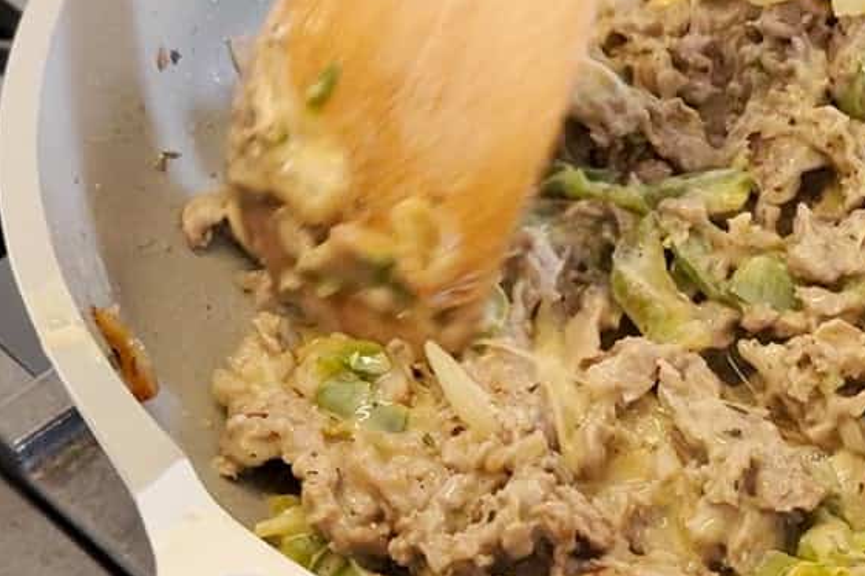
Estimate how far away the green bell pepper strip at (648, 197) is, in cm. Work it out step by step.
Endpoints: (543, 187), (750, 193)
Physical size: about 3.9 cm
Size in the image = sqrt((750 - 543)^2 + (193 - 187)^2) = 207 px
Focal length: about 3240 px
Distance from the camera = focal length * physical size / size in the image = 3240 * 3.9 / 207 = 61.0 cm
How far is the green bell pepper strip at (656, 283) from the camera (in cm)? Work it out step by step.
Endpoints: (623, 226), (711, 347)
Physical size: about 2.8 cm
Size in the image = sqrt((711 - 623)^2 + (347 - 226)^2) = 150 px
Distance from the camera = focal length * physical size / size in the image = 3240 * 2.8 / 150 = 60.5 cm
